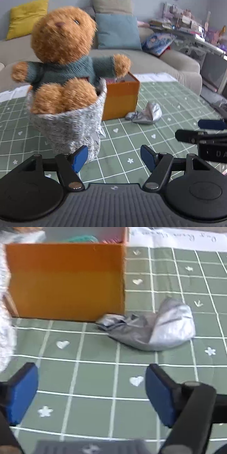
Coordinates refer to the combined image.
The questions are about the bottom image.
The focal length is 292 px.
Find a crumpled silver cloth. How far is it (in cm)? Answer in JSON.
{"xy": [155, 330], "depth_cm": 33.5}
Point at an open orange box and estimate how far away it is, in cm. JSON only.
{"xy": [74, 276], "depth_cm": 34.9}
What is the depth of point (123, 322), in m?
0.378
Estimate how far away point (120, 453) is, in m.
0.060
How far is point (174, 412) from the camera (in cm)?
9.7
